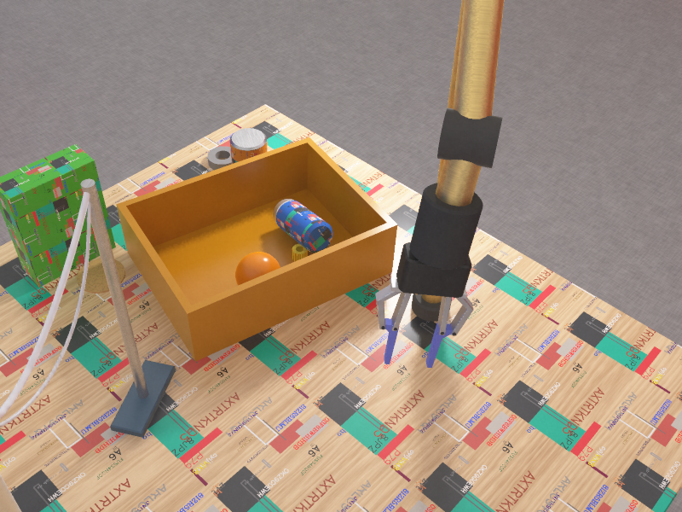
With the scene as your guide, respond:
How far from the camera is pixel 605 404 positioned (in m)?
1.21

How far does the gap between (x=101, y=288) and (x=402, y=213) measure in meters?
0.60

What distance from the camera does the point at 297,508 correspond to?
1.07 metres

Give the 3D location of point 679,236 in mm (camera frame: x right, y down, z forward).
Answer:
(1121, -63, 2488)

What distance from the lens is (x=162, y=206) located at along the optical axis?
1381mm

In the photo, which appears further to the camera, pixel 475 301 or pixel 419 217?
pixel 475 301

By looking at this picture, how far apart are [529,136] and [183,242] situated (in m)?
1.81

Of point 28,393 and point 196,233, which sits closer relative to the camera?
point 28,393

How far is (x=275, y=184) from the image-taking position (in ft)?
4.95

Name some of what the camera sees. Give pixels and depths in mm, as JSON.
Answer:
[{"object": "jar", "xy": [303, 225], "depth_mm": 1365}, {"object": "gear", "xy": [298, 252], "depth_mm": 1397}, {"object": "box", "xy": [49, 212], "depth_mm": 1276}]

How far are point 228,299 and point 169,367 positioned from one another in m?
0.15

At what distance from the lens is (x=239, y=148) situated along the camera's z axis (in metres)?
1.48

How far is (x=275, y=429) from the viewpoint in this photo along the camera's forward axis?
115.6 cm

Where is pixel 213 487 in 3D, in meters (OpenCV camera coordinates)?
(-0.184, 0.334, 1.085)

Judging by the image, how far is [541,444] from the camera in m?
1.15

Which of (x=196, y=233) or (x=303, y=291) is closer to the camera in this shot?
(x=303, y=291)

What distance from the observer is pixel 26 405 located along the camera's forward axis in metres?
0.83

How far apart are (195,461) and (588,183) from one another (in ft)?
6.53
